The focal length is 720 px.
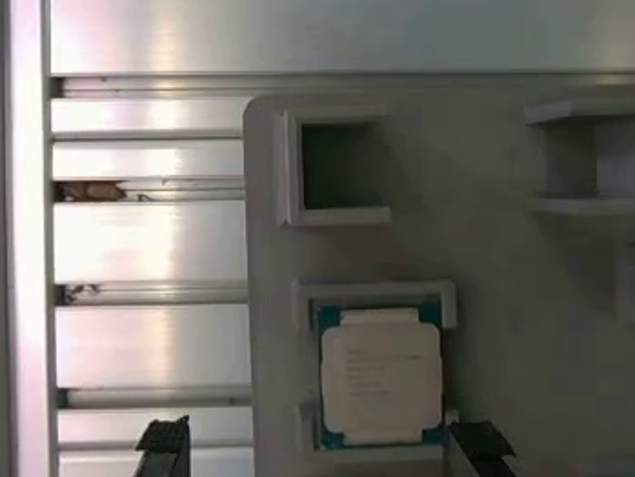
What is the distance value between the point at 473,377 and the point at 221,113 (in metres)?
0.140

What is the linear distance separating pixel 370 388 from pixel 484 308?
5.5 cm

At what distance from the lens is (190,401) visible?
282mm

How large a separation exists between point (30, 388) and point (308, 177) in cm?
13.4

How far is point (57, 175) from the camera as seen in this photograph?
0.884 ft

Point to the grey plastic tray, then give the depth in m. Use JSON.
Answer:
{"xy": [514, 268], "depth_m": 0.281}

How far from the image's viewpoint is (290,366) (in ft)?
0.905

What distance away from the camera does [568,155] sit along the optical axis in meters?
0.278

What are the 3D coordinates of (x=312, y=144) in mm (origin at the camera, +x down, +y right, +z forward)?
(-35, -2, 270)

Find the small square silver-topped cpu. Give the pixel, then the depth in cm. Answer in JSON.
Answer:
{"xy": [383, 379], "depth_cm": 26.5}

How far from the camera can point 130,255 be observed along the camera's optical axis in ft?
0.900

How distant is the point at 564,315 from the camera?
285 mm

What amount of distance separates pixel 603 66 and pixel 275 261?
149 mm

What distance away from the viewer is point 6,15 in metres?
0.267

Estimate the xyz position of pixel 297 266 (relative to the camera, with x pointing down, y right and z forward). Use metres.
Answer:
(0.010, -0.008, 0.274)

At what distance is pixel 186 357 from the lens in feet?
0.918
